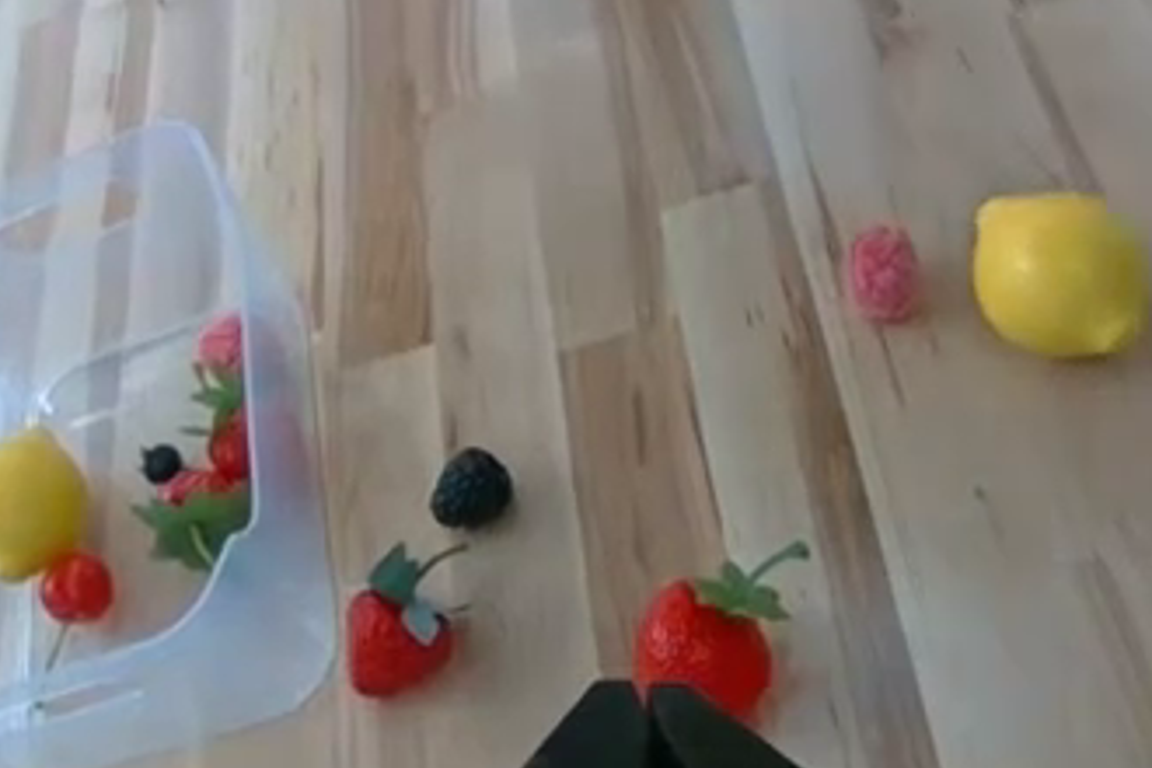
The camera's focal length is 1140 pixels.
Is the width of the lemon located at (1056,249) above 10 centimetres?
No

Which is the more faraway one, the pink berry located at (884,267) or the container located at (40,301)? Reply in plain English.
Of the pink berry located at (884,267) and the container located at (40,301), the one with the larger depth is the container.

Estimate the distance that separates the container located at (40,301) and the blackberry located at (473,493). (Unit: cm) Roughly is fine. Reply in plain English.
Measured in 3D, the distance from the container located at (40,301) to the blackberry located at (473,493) is 24 centimetres.

